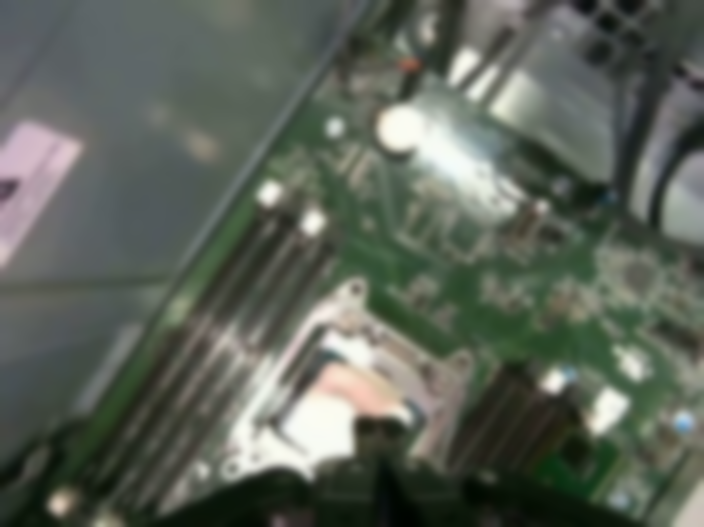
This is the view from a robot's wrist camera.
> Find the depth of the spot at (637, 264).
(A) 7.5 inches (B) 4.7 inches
A
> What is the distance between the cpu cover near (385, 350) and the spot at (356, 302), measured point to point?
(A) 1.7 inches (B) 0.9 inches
B
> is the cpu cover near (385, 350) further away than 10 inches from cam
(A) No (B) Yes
A
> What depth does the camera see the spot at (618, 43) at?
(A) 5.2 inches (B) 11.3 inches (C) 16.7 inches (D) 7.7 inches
D
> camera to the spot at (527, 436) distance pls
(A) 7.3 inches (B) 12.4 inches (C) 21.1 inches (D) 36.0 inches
A
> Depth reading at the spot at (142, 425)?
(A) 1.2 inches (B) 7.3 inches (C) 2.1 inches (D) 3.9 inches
B
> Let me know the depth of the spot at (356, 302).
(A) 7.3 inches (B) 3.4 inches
A
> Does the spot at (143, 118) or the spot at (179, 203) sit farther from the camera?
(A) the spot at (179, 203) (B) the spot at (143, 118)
A
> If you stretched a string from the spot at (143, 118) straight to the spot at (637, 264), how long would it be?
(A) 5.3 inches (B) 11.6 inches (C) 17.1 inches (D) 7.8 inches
D
